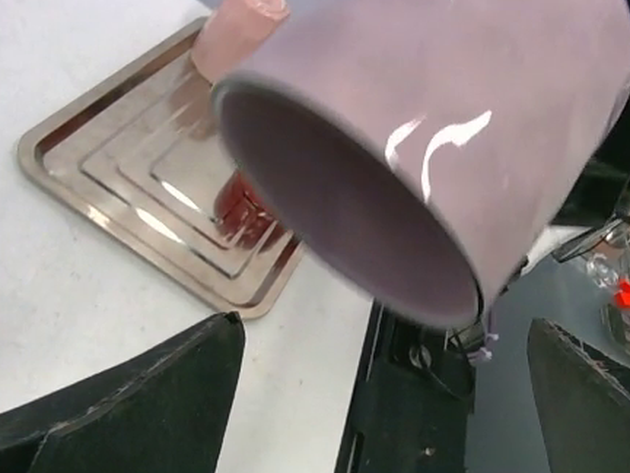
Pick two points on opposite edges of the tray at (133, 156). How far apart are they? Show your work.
Real span ~ 27.7 cm
Edges: (105, 82), (260, 315)
Span in pixels = sqrt((260 - 105)**2 + (315 - 82)**2) = 280 px
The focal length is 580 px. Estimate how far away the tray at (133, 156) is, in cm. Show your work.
Depth = focal length * real span / span in pixels = 580 * 27.7 / 280 = 57.4 cm
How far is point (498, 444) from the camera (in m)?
0.668
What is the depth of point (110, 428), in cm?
8.4
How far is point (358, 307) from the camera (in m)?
0.635
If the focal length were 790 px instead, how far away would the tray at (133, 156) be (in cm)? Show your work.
Depth = focal length * real span / span in pixels = 790 * 27.7 / 280 = 78.2 cm
